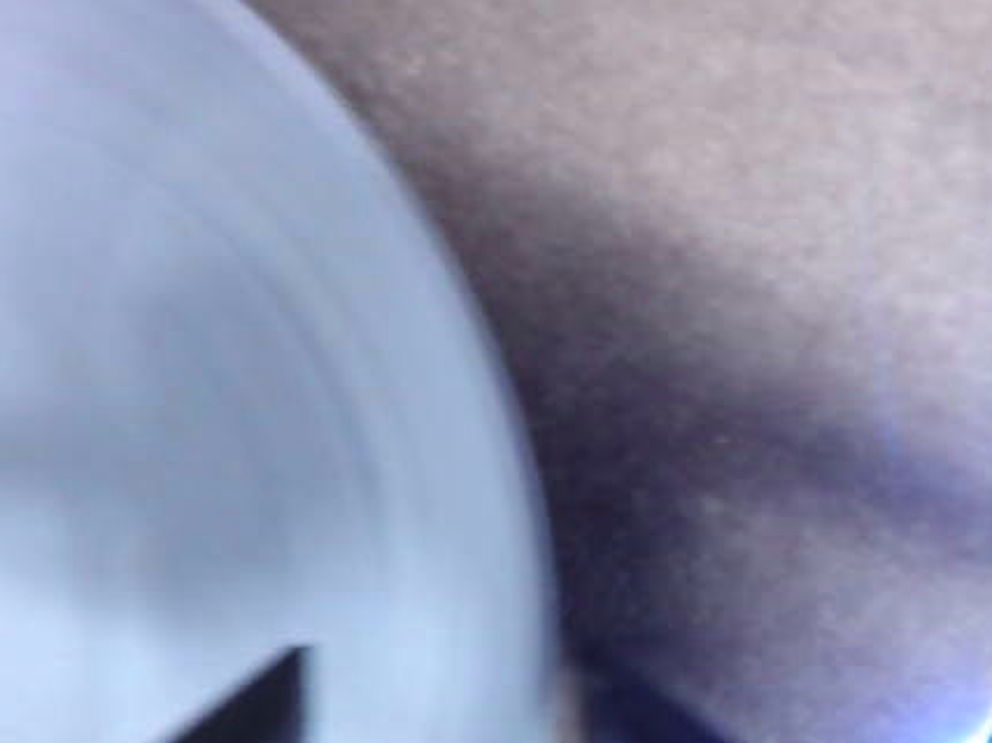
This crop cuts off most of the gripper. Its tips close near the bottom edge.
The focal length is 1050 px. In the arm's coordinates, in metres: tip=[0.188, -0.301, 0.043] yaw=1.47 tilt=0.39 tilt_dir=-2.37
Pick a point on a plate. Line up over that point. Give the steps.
Plate: pixel (33, 366)
Spot straight below the gripper: (504, 656)
Gap right in the image ~ -0.075 m
Gap up in the image ~ 0.040 m
Image right, in the arm's axes = (cos(yaw), sin(yaw)) = (cos(1.47), sin(1.47)) = (0.101, 0.995)
Image up, in the arm's axes = (-sin(yaw), cos(yaw)) = (-0.995, 0.101)
Move = gap right * image right + gap up * image up = -0.075 * (0.101, 0.995) + 0.040 * (-0.995, 0.101) = (-0.047, -0.071) m
New position = tip + move = (0.188, -0.301) + (-0.047, -0.071) = (0.141, -0.372) m
Length of the move = sqrt((-0.047)**2 + (-0.071)**2) = 0.085 m
Lined up before the move (within 0.02 m)? 0.085 >= 0.02, so no
